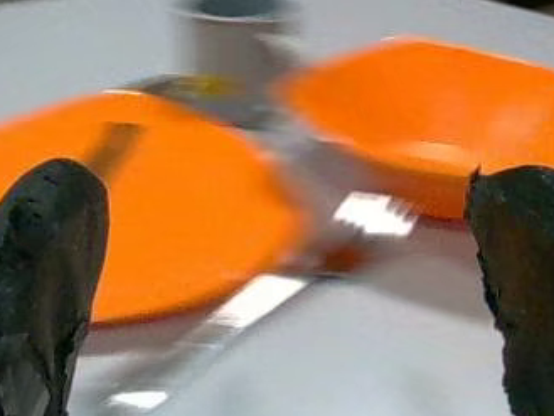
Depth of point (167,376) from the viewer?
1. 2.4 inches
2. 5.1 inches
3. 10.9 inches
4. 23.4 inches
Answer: 3. 10.9 inches
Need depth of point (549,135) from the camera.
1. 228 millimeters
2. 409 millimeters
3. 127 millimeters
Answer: 2. 409 millimeters
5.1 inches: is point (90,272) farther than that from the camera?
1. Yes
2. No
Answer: 2. No
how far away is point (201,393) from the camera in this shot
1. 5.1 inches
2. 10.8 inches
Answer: 2. 10.8 inches
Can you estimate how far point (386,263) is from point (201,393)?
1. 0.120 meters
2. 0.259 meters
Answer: 1. 0.120 meters
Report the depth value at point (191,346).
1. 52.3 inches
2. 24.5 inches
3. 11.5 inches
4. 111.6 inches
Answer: 3. 11.5 inches
